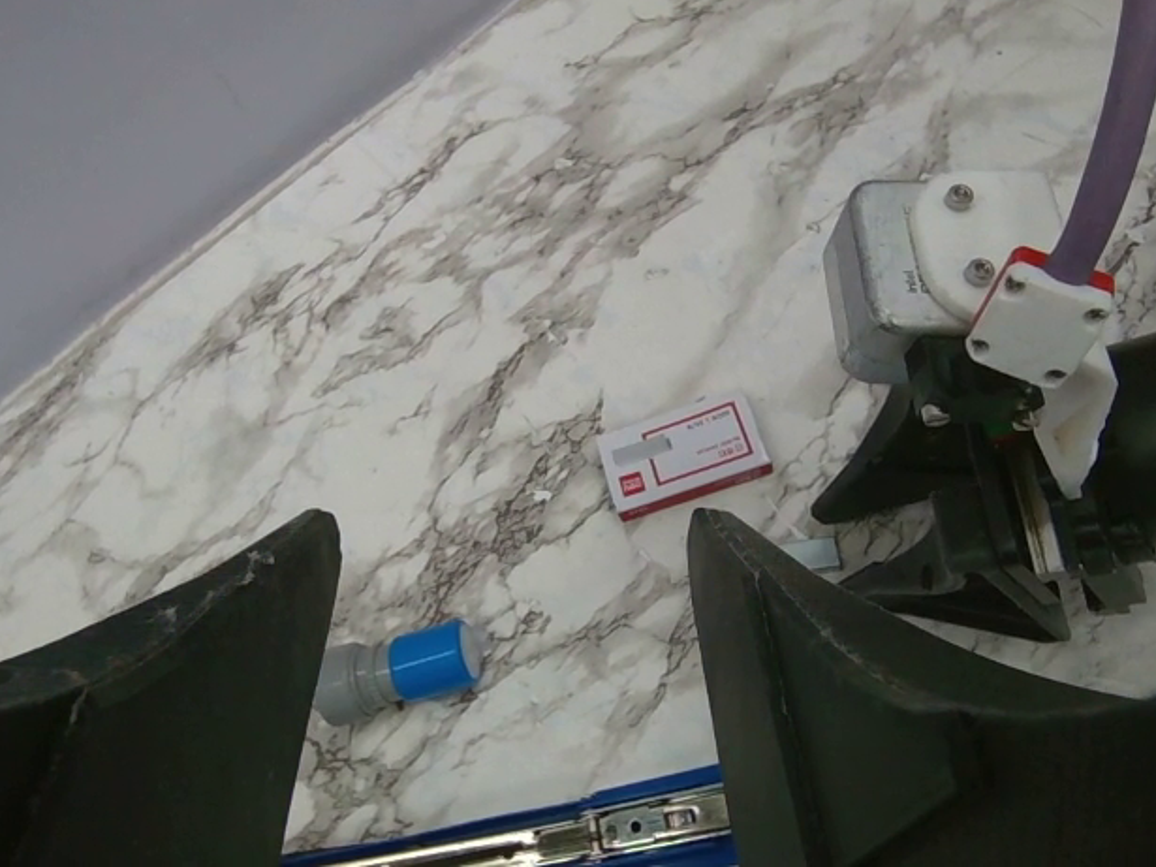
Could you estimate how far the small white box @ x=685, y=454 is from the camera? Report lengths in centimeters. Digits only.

35.1

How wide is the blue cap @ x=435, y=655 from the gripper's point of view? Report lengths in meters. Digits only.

0.037

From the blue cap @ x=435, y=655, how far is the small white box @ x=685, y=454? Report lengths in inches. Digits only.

5.3

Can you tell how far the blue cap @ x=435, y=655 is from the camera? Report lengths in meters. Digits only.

0.327

